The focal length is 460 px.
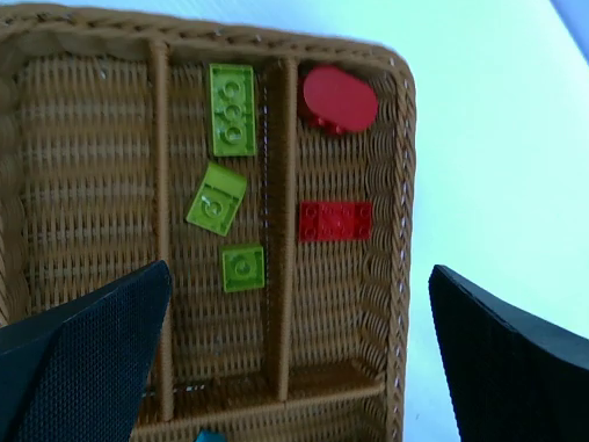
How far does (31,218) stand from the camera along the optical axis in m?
0.319

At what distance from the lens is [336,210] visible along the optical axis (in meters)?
0.376

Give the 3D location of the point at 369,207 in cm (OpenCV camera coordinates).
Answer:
(6.4, -1.2, 38.7)

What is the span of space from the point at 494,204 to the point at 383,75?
0.667 feet

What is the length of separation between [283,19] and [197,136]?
120mm

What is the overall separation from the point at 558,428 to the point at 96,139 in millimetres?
331

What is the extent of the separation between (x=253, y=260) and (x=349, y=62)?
0.548 feet

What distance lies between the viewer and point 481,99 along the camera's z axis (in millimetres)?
441

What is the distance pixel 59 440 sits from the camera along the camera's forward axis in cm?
9.0

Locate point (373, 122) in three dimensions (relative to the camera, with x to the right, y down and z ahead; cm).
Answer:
(6.8, -8.4, 38.4)

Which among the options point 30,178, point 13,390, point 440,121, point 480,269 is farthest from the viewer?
point 480,269

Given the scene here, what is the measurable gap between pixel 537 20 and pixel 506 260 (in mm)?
252

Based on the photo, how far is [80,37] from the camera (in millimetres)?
272

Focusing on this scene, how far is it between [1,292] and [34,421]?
0.232 m

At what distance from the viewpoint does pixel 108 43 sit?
0.284 metres

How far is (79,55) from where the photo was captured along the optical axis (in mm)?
308

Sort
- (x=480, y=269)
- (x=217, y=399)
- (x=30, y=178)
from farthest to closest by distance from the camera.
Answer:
(x=480, y=269), (x=217, y=399), (x=30, y=178)

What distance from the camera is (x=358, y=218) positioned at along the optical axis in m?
0.383

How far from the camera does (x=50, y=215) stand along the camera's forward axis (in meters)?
0.324

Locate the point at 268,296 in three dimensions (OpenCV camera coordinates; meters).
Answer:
(-0.021, 0.061, 0.371)

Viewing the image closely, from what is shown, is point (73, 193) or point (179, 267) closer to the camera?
point (73, 193)

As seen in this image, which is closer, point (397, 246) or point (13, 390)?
point (13, 390)

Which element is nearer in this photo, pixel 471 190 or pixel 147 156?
pixel 147 156
